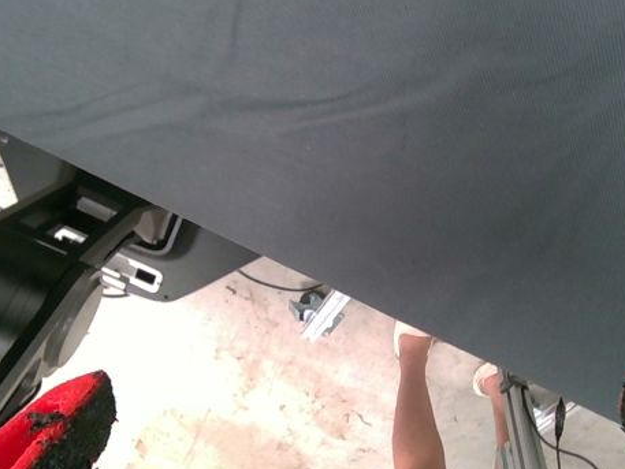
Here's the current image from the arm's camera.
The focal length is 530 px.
Prompt: What's the depth to the spot at pixel (233, 86)?
Response: 0.220 meters

Prompt: What's the depth to the spot at pixel (108, 17)?
Response: 0.211 meters

Prompt: What's the depth to the spot at pixel (540, 233)?
Response: 0.236 meters

Prompt: What's the depth to the spot at pixel (343, 430)?
Response: 1.757 meters

Prompt: What's the depth to the spot at pixel (59, 252)?
Response: 0.556 meters

Prompt: What's the depth to the spot at pixel (32, 41)?
Response: 0.220 meters

Prompt: So how far away from us is the spot at pixel (389, 238) in this picture?
Response: 0.250 meters

